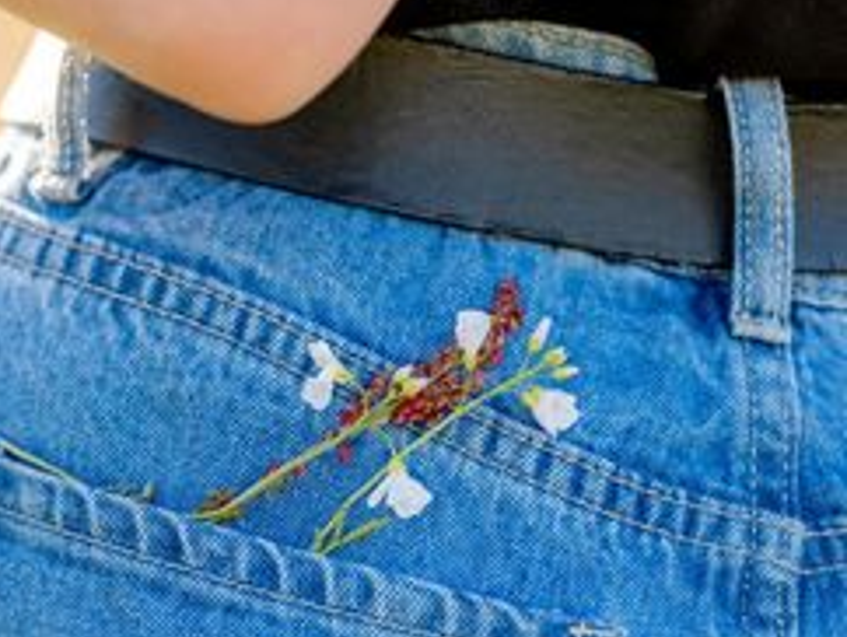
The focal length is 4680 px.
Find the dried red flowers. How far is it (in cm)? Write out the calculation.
Position in the image: (414, 414)
Edges: (204, 519), (547, 337)
Size in the image = √((547 - 204)² + (519 - 337)²) = 388 px
Physical size ≈ 8.2 cm
Depth = focal length × physical size / size in the image = 4680 × 8.2 / 388 = 98.9 cm
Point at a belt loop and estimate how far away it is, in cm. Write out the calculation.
Position in the image: (761, 208)
Edges: (754, 78), (764, 341)
Size in the image = √((764 - 754)² + (341 - 78)²) = 263 px
Physical size ≈ 5.6 cm
Depth = focal length × physical size / size in the image = 4680 × 5.6 / 263 = 99.7 cm
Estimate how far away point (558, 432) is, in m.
0.99
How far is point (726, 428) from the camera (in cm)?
98.6
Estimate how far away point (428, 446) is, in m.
0.99
